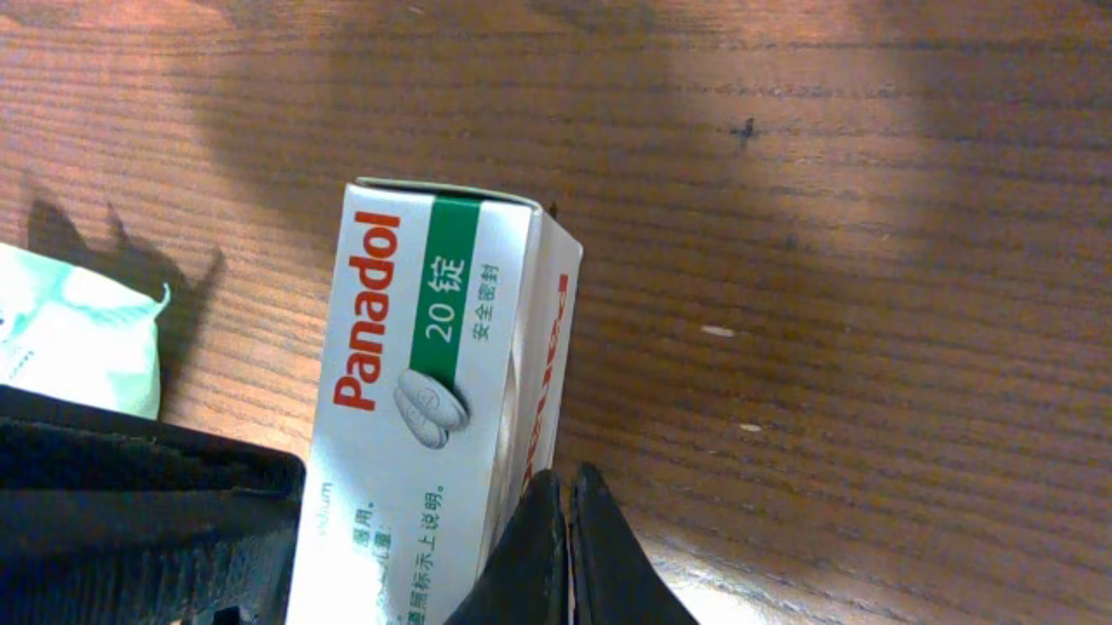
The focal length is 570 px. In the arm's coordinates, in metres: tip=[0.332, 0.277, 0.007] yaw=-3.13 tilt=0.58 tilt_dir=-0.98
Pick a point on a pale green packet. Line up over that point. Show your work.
Pale green packet: at (79, 330)
Where the gripper would land: (549, 516)
Error right in the image: about -0.111 m
Error up in the image: about 0.031 m
Image right, in the arm's axes = (cos(yaw), sin(yaw)) = (cos(-3.13), sin(-3.13)) = (-1.000, -0.012)
Image up, in the arm's axes = (-sin(yaw), cos(yaw)) = (0.012, -1.000)
Move = error right * image right + error up * image up = -0.111 * (-1.000, -0.012) + 0.031 * (0.012, -1.000) = (0.111, -0.030) m
New position = tip + move = (0.332, 0.277) + (0.111, -0.030) = (0.443, 0.247) m
Distance to move = sqrt(0.111^2 + (-0.030)^2) = 0.115 m
Lined up before the move (within 0.02 m)? 0.115 >= 0.02, so no
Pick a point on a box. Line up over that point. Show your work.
Box: at (457, 257)
Where the gripper would land: (549, 516)
Error right in the image: about 0.003 m
Error up in the image: about 0.039 m
Image right, in the arm's axes = (cos(yaw), sin(yaw)) = (cos(-3.13), sin(-3.13)) = (-1.000, -0.012)
Image up, in the arm's axes = (-sin(yaw), cos(yaw)) = (0.012, -1.000)
Move = error right * image right + error up * image up = 0.003 * (-1.000, -0.012) + 0.039 * (0.012, -1.000) = (-0.003, -0.039) m
New position = tip + move = (0.332, 0.277) + (-0.003, -0.039) = (0.329, 0.238) m
Distance to move = sqrt((-0.003)^2 + (-0.039)^2) = 0.039 m
Lined up before the move (within 0.02 m)? 0.039 >= 0.02, so no
